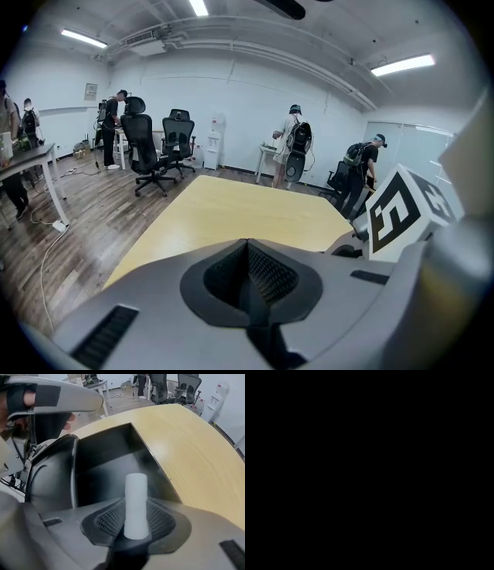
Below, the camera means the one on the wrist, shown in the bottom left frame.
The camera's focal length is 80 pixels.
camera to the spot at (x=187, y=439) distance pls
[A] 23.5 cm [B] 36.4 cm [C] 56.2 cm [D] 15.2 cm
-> [D]
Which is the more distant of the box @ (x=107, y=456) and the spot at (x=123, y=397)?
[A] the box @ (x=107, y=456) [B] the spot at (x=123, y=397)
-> [B]
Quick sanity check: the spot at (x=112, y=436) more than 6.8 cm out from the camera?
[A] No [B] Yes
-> [B]
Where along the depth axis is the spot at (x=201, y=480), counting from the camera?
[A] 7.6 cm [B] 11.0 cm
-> [B]
